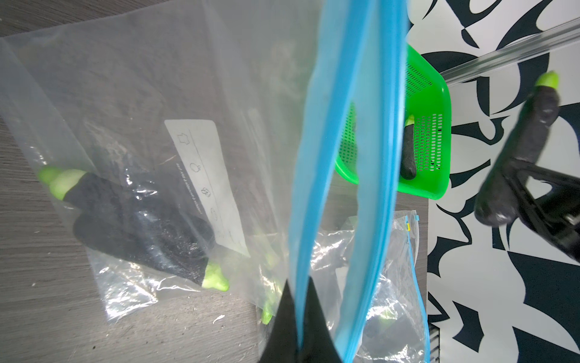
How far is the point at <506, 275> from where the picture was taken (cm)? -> 50.4 centimeters
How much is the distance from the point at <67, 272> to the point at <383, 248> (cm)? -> 29.8 centimeters
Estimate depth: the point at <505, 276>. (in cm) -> 50.4 centimeters
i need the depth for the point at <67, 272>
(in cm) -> 20.3 centimeters
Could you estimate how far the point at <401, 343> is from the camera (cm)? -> 36.2 centimeters
